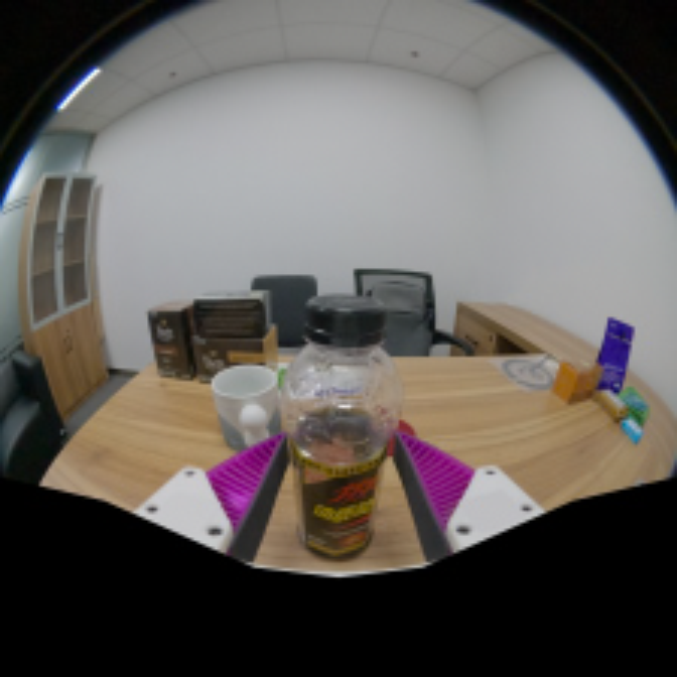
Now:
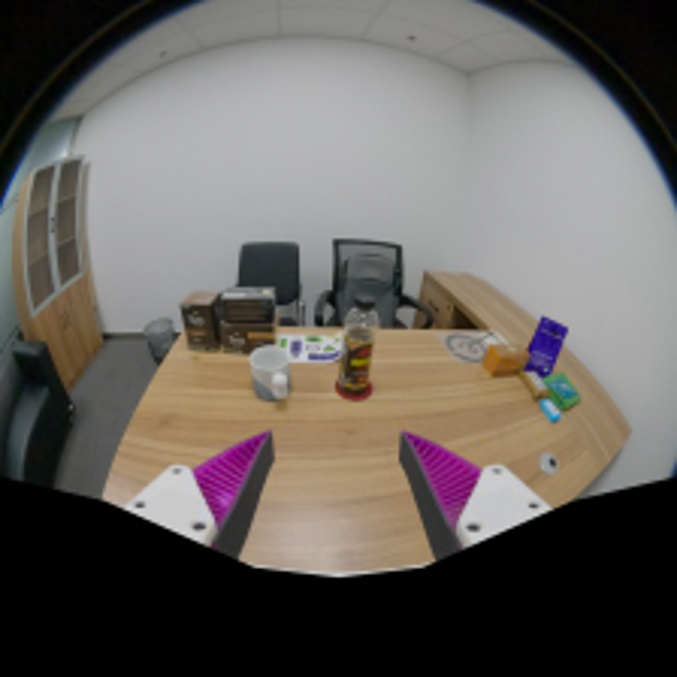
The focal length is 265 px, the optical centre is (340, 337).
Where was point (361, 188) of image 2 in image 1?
[382, 216]
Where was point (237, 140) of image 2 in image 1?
[248, 167]
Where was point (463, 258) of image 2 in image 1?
[496, 288]
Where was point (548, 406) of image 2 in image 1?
[630, 426]
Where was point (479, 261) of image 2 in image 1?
[514, 288]
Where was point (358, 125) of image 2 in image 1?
[373, 148]
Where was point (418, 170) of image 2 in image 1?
[440, 194]
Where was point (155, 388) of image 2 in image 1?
[104, 413]
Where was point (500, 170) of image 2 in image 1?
[523, 184]
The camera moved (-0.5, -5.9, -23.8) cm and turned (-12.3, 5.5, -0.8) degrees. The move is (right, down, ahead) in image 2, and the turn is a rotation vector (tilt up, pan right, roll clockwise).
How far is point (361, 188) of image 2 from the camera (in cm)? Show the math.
Same point in image 1: (382, 216)
Lens distortion: too large to triangulate
Depth by eye ≈ 159.6 cm
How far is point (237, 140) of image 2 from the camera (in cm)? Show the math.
Same point in image 1: (248, 167)
Lens distortion: too large to triangulate
Depth by eye ≈ 127.9 cm
